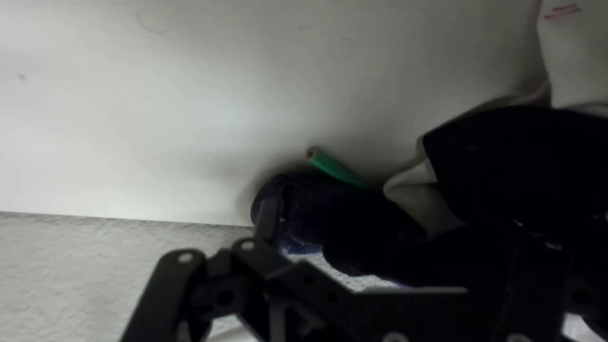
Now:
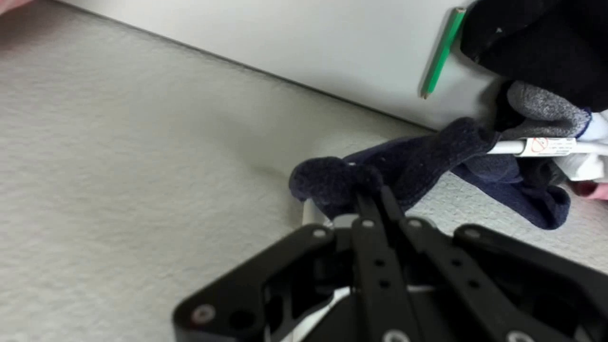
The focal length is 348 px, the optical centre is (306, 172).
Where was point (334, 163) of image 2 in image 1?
moved
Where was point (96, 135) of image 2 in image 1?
out of view
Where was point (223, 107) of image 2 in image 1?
[5, 291]
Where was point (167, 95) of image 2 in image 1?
out of view
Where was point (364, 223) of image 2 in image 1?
on the gripper
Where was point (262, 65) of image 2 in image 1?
[65, 211]
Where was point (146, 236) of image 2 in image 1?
out of view
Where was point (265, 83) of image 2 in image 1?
[77, 230]
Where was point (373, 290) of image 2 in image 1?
on the gripper
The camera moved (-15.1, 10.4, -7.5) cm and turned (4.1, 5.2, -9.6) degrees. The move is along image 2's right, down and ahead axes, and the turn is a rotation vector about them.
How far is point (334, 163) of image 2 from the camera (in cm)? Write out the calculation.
Same point in image 1: it moved, so can't triangulate
Depth ≈ 17.1 cm
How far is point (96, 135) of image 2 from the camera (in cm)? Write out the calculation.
Same point in image 1: out of view, so can't triangulate
Depth ≈ 21.6 cm
